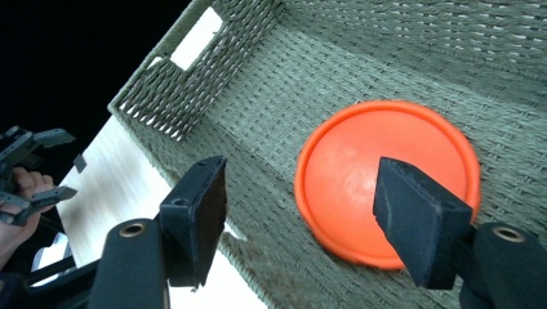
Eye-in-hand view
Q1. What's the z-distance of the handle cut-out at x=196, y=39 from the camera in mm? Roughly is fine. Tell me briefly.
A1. About 498 millimeters from the camera.

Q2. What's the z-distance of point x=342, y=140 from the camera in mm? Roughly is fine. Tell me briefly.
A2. About 274 millimeters from the camera.

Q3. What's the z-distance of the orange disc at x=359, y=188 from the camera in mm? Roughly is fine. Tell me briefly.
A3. About 250 millimeters from the camera.

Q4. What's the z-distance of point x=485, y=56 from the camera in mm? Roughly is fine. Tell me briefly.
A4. About 244 millimeters from the camera.

